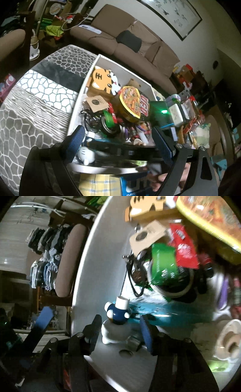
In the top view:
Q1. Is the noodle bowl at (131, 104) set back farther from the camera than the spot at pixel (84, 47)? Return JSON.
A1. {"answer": false}

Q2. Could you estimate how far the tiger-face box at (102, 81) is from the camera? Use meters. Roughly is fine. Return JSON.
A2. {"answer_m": 0.33}

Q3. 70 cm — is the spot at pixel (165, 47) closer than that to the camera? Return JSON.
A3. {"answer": false}

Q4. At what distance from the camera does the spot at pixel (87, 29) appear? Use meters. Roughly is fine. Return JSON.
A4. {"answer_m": 0.83}

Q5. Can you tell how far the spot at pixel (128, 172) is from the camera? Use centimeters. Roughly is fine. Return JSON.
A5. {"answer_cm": 14}

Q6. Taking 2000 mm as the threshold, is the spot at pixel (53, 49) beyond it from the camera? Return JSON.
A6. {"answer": false}

